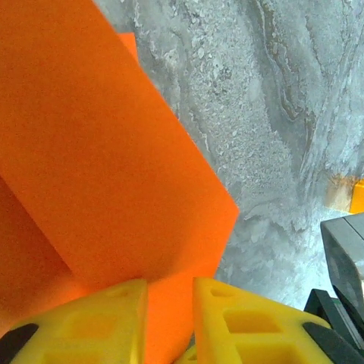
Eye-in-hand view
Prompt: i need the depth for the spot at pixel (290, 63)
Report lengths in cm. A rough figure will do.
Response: The depth is 18 cm.

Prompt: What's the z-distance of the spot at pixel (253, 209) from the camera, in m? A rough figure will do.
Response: That's 0.19 m.

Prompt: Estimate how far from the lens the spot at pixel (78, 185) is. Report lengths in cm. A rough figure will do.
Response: 7 cm.

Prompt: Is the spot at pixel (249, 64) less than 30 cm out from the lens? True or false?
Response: True.

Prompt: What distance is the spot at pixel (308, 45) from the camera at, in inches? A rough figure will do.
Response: 8 in.

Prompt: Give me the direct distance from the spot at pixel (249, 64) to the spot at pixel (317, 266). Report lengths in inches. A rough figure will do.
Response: Around 11 in.

